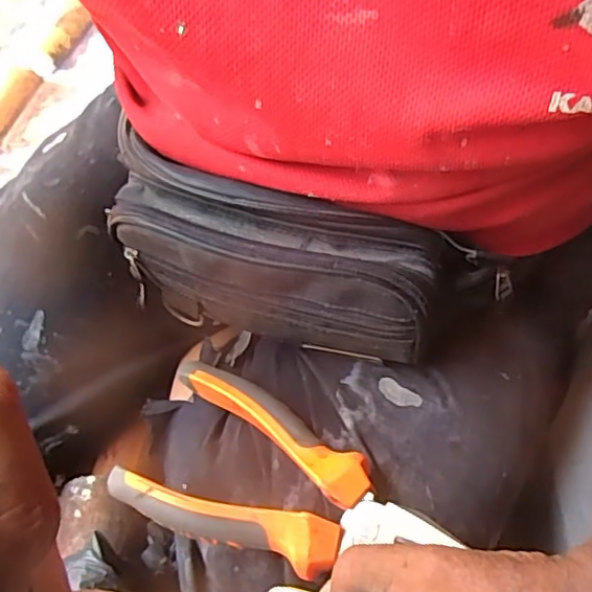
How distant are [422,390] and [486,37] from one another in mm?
202

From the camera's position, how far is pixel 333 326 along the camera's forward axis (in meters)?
0.32

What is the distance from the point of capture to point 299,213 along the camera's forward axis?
29.7cm

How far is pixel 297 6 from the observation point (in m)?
0.22

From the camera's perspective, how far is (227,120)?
0.27 metres

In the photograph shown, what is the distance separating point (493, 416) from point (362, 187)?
0.514 ft

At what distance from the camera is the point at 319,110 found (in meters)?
0.24

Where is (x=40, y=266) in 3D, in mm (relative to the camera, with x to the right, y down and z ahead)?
(-168, -20, 401)

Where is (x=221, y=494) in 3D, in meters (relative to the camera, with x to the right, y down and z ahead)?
(-0.040, 0.105, 0.325)

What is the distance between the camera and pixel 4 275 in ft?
1.31

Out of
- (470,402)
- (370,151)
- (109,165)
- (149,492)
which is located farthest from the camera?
(109,165)

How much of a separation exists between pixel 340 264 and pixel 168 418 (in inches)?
7.43

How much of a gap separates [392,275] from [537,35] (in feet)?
0.42

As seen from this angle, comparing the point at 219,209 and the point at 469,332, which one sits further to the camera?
the point at 469,332

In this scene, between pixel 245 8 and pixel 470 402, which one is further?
pixel 470 402

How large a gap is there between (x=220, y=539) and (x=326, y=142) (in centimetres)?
19.4

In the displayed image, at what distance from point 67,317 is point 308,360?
6.46 inches

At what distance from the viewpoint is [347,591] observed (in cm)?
23.4

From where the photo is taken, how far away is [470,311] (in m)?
0.36

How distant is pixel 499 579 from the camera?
21.4 cm

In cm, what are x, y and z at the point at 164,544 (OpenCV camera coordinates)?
(-8.5, 16.2, 39.8)

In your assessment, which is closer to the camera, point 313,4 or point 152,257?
point 313,4

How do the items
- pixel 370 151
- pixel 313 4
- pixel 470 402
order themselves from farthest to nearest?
pixel 470 402 > pixel 370 151 > pixel 313 4
